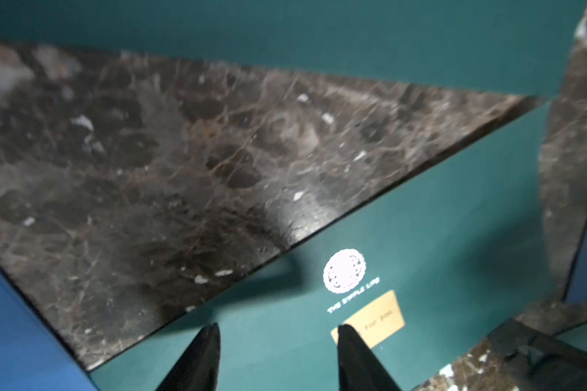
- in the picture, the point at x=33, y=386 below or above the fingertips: Below.
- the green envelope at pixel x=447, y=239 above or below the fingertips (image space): Above.
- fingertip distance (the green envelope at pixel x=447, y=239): 0.096 metres.
